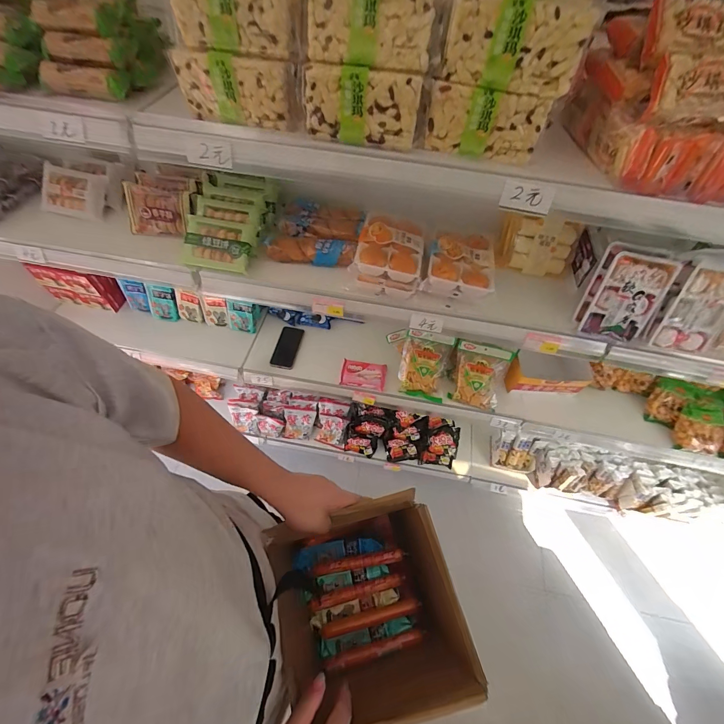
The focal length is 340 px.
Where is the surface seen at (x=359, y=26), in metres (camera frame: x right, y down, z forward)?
(-0.003, -0.421, 0.430)

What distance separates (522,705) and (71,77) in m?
2.248

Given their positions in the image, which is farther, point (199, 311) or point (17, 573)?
point (199, 311)

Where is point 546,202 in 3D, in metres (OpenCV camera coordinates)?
(0.267, -0.231, 0.496)

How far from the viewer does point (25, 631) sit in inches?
7.30

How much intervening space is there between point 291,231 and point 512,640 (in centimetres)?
184.3

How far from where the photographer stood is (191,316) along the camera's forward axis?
118.8 cm

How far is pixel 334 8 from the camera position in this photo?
43.8 cm

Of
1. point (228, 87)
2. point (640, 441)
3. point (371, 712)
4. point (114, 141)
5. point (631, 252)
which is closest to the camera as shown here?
point (371, 712)

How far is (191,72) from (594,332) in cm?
84.5

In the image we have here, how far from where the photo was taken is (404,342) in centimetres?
111.4

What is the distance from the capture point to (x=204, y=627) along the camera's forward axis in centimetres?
28.5

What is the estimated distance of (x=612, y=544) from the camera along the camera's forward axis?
57.34 inches

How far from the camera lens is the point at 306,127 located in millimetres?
518

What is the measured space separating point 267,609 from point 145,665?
0.164 meters

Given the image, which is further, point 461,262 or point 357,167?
point 461,262

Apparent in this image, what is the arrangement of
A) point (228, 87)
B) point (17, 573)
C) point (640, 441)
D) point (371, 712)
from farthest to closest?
point (640, 441), point (228, 87), point (371, 712), point (17, 573)

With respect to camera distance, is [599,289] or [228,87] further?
[599,289]

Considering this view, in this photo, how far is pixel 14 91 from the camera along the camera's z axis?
0.542 metres

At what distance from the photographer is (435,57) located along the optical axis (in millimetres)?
439

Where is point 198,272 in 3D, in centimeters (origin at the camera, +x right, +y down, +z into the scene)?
(-37.2, -20.3, 77.6)

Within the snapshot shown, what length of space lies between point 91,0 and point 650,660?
2.393m

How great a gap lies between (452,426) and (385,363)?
1.835ft
